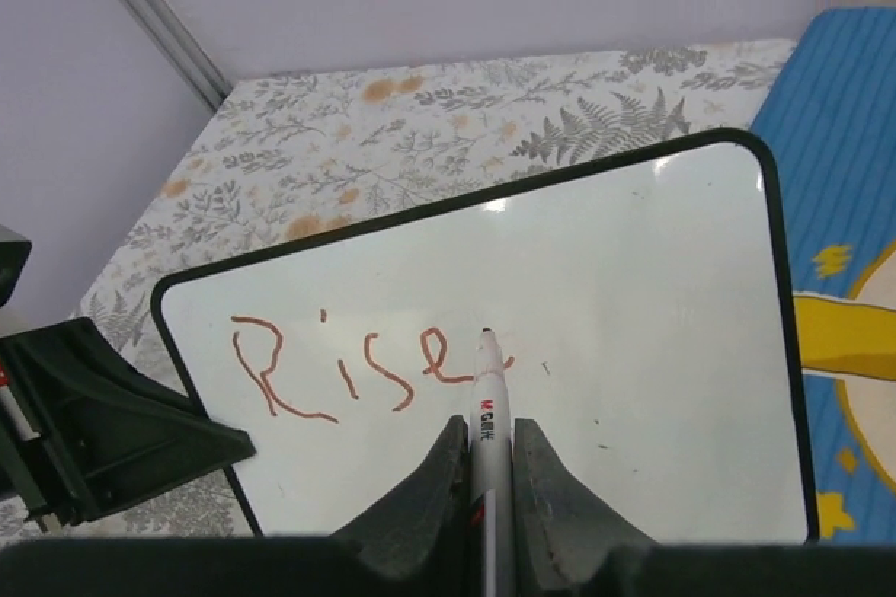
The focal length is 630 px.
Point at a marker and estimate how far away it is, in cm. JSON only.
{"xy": [490, 440], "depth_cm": 13.8}
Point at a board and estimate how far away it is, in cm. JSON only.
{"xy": [610, 258], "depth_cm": 26.5}
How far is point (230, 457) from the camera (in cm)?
33.5
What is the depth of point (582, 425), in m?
0.30
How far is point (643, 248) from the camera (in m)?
0.26
